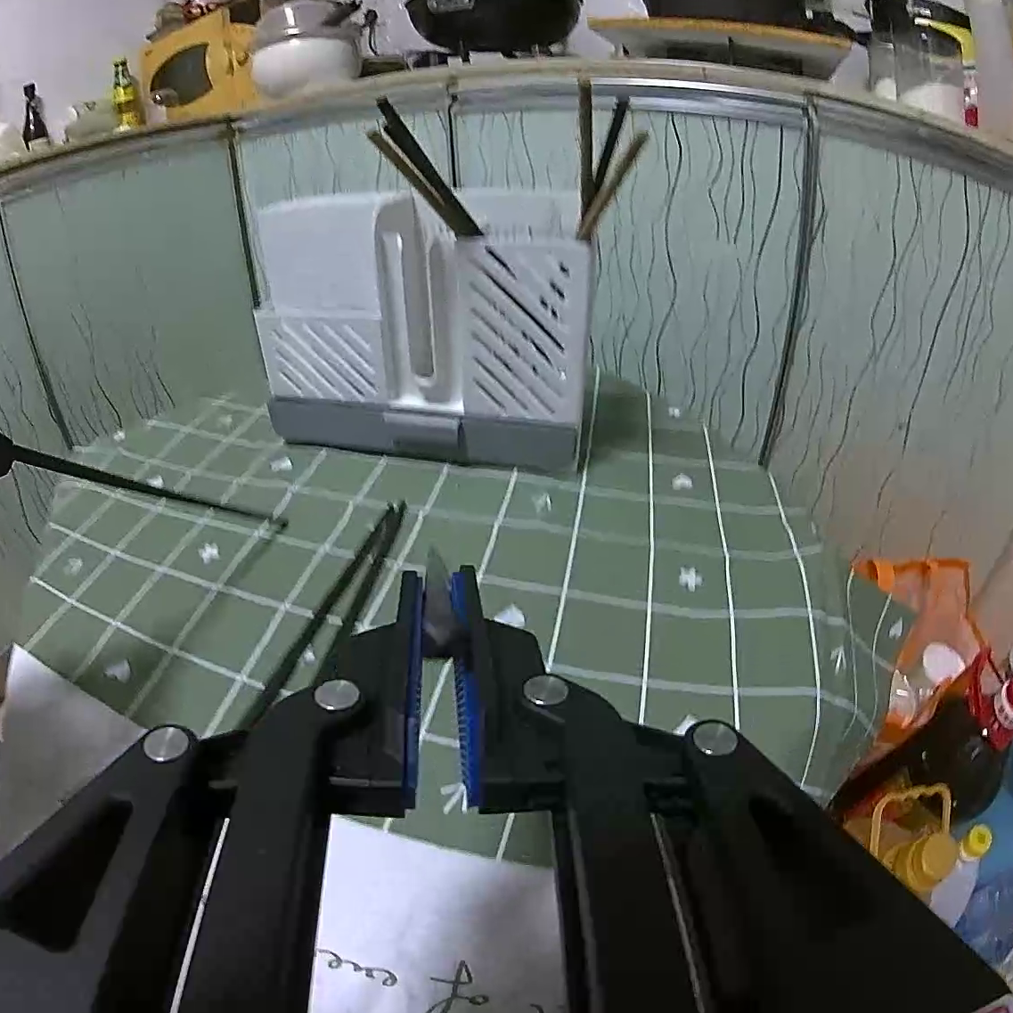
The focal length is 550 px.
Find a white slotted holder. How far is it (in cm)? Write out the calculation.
Position in the image: (527, 288)
Endpoints: (461, 331), (588, 331)
Apparent span = 588 - 461 = 127 px
Real span ≈ 7.9 cm
Depth = focal length × real span / apparent span = 550 × 7.9 / 127 = 34.2 cm
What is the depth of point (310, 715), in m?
0.074
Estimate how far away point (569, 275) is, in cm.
30.1
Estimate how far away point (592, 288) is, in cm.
30.6
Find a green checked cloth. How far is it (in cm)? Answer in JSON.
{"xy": [666, 581], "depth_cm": 28.7}
